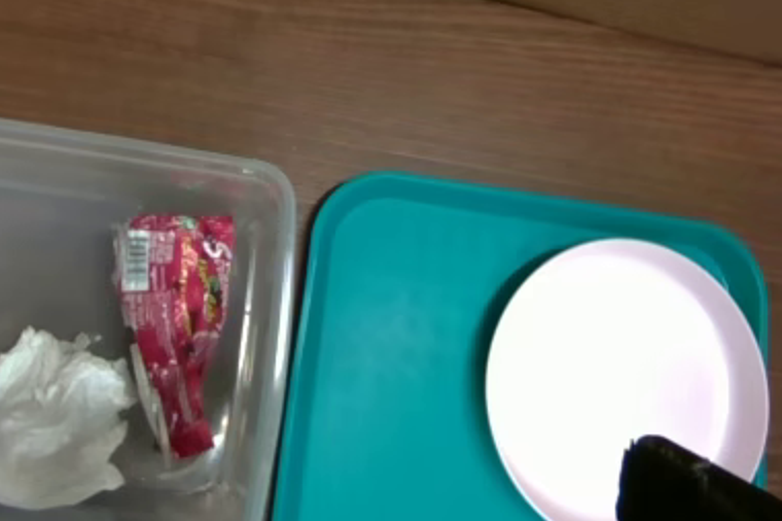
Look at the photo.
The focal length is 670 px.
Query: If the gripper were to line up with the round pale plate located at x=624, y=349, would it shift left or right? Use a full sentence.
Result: Relative to my fingers, the round pale plate is on my right.
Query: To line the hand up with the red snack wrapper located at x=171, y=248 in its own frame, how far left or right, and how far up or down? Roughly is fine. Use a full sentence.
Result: The in-plane displacement from the gripper axis to the red snack wrapper located at x=171, y=248 amounts to 7 cm to the left and 11 cm down.
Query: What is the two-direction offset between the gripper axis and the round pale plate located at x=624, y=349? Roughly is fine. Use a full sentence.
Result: The alignment correction needed for the round pale plate located at x=624, y=349 in gripper coordinates is 21 cm to the right and 19 cm down.
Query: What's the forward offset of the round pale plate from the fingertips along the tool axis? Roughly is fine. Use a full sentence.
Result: Along where the gripper points, the separation between its tips and the round pale plate is 28 cm.
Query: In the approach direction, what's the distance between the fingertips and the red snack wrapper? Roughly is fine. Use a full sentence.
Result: The forward offset of the red snack wrapper from the gripper's fingertips along the gripper's pointing direction is 26 cm.
